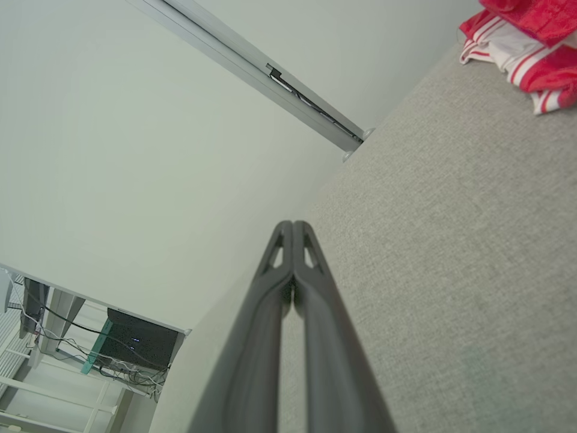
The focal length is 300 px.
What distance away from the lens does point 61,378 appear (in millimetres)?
2357

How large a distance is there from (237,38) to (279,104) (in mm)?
149

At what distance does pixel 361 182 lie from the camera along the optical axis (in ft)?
1.08

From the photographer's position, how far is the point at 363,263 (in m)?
0.25

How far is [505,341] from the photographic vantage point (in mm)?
138

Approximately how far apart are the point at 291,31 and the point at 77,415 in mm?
3131

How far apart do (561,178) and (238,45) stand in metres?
0.58

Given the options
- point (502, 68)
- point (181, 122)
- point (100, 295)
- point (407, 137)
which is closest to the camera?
point (502, 68)

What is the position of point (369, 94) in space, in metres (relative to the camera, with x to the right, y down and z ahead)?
(0.174, -0.262, 0.620)

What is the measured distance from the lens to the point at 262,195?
0.79 metres

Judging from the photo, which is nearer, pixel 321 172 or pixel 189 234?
pixel 321 172

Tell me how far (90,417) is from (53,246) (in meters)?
2.25

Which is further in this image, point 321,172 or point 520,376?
point 321,172

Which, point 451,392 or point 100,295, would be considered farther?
point 100,295

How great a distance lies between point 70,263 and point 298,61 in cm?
97.3

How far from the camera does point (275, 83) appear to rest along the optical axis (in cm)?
61.9

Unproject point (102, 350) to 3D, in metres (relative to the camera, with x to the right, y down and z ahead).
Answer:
(-1.107, 0.796, 1.761)

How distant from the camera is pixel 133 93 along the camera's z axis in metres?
0.63

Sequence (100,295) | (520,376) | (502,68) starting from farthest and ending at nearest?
(100,295) > (502,68) > (520,376)

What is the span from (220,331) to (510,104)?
47.1cm

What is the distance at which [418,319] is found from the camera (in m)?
0.18

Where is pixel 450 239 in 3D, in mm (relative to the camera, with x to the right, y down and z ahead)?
(106, 15, 190)

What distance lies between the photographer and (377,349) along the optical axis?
198 mm
